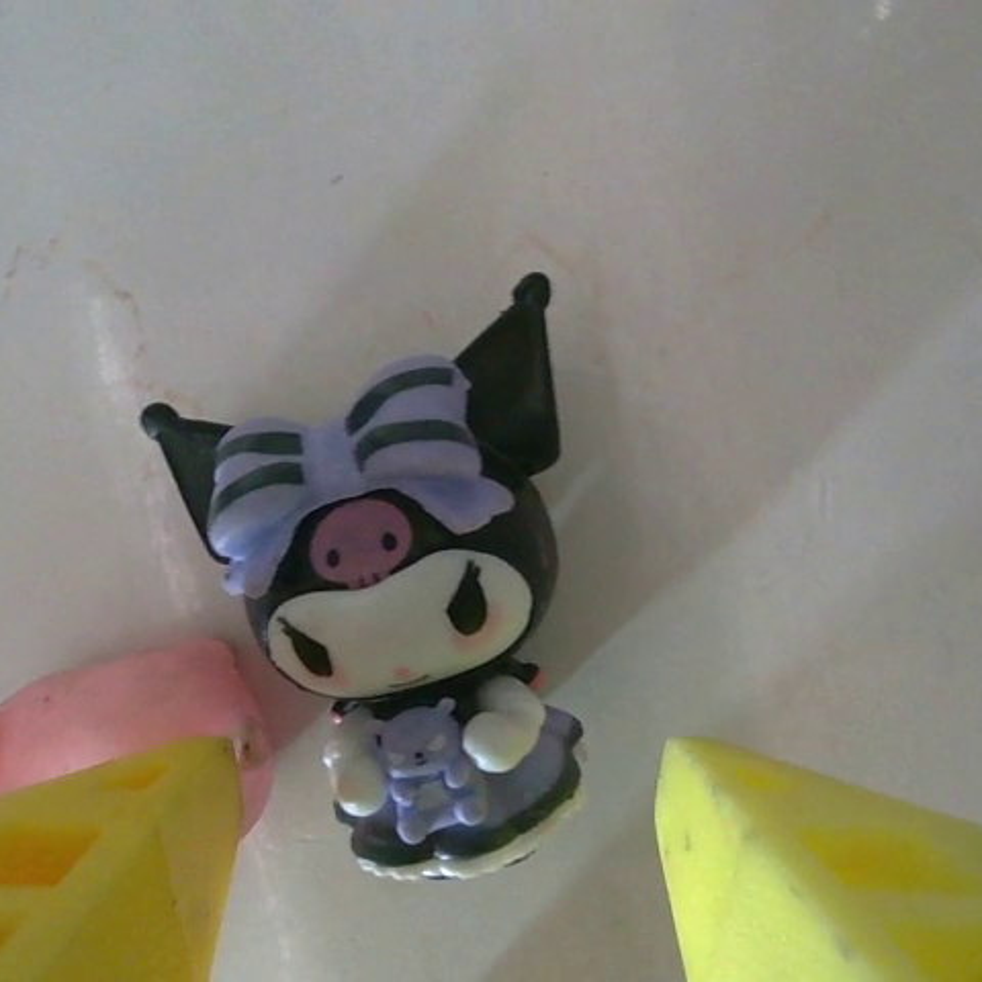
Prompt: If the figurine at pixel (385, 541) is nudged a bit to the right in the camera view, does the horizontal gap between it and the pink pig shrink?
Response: No

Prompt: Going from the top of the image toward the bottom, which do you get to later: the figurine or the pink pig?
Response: The pink pig

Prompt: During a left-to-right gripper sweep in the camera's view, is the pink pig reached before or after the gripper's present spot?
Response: Before

